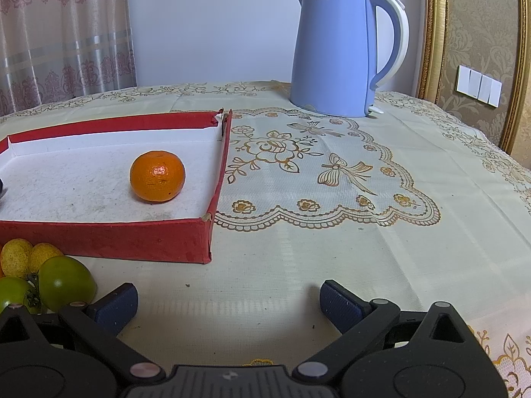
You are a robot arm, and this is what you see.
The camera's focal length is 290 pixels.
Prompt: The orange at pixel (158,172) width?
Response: Roughly 42 mm.

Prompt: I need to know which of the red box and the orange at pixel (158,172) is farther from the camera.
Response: The red box.

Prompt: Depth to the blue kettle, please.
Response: Roughly 384 mm.

